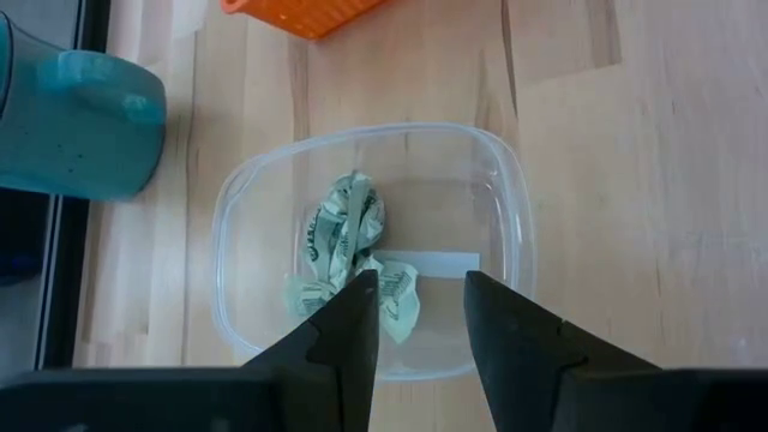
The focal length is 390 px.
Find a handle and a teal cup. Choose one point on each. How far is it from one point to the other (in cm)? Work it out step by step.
Handle: at (115, 88), depth ≈ 23.6 cm
Teal cup: at (81, 97), depth ≈ 23.3 cm
Difference across the image ≈ 2.0 cm
Depth difference = 23.6 - 23.3 = 0.3 cm
Straight-line distance = √(difference across the image² + depth difference²) = √(2.0² + 0.3²) = 2.0 cm
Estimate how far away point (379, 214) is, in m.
0.184
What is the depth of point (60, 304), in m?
0.317
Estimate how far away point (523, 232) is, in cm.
17.1
